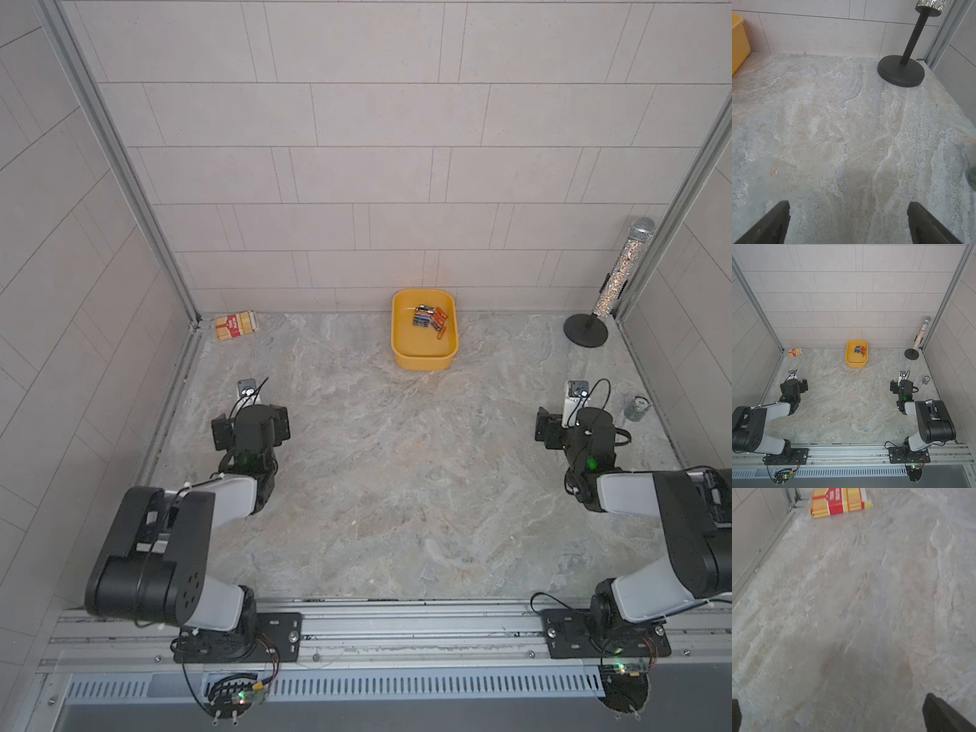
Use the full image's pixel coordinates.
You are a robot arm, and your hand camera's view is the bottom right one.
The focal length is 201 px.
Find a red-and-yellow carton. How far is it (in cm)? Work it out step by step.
Pixel: (840, 499)
Opposite edges: (810, 504), (867, 494)
Apparent size = √((867 - 810)² + (504 - 494)²) = 58 px
Actual size ≈ 10.2 cm
Depth = focal length · actual size / apparent size = 201 · 10.2 / 58 = 35.3 cm
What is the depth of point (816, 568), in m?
0.274
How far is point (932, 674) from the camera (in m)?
0.171
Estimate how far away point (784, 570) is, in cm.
28.6
